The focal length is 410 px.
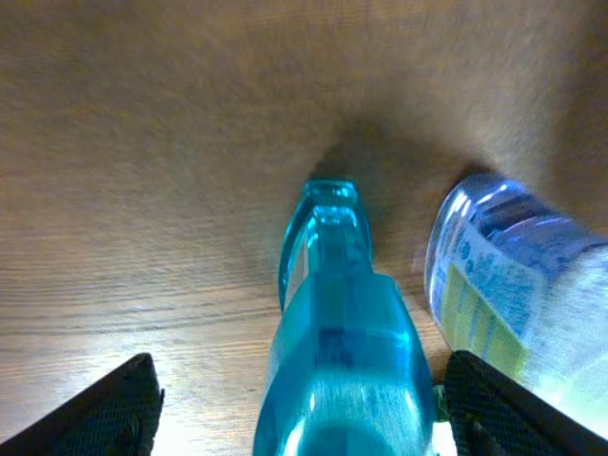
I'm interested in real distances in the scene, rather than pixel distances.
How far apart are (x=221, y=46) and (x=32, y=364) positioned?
209mm

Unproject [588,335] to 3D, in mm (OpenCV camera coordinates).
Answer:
(74, 28, 105)

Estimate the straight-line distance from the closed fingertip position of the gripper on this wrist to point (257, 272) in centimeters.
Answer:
12.5

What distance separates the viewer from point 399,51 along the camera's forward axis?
0.181m

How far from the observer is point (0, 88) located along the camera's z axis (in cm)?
18.9

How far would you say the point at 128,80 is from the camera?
0.614ft

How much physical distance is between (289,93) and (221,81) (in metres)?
0.031

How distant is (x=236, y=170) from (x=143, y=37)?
70 mm

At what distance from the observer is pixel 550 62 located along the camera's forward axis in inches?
7.14

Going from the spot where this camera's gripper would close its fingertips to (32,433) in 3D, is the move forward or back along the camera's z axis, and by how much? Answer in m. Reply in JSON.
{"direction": "back", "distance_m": 0.035}

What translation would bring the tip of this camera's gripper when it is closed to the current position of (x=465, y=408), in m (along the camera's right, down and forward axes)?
(0.033, 0.003, -0.011)

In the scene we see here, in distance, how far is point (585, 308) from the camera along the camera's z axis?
0.107 metres

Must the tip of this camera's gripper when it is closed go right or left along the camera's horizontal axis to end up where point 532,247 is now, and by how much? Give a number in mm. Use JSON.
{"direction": "right", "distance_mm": 74}

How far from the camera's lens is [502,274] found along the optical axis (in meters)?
0.138

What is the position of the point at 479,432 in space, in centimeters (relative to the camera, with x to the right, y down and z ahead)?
(3.4, 4.0, 7.9)

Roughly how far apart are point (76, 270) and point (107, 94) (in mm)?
94

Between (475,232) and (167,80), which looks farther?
(167,80)

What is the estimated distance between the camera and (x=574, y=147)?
0.193 metres

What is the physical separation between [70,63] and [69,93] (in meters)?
0.013

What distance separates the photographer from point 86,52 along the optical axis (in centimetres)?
18.4

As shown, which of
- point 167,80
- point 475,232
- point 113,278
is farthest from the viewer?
point 113,278

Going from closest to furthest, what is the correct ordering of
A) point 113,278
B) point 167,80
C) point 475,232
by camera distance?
1. point 475,232
2. point 167,80
3. point 113,278

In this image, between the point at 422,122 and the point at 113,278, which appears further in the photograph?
the point at 113,278

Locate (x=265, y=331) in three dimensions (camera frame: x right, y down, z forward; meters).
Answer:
(-0.021, 0.058, 0.230)

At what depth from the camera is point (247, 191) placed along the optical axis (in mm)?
203

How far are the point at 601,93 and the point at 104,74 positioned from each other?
0.227 metres
